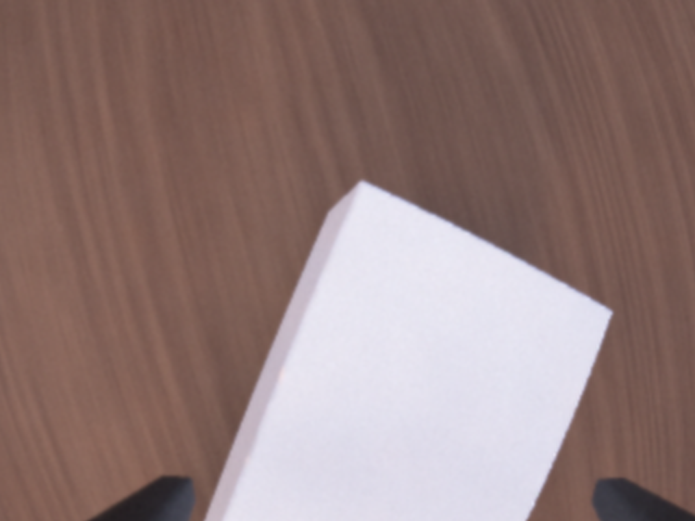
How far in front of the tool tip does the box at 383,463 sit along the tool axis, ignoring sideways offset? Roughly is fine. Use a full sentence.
The approach-axis offset between the TCP and the box at 383,463 is 3 cm.
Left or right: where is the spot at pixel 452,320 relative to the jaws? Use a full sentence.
From the hand's current position, the spot at pixel 452,320 is to the right.
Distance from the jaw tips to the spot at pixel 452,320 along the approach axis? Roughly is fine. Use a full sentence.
For the fingertips to be even with the spot at pixel 452,320, the arm must advance 4 cm.
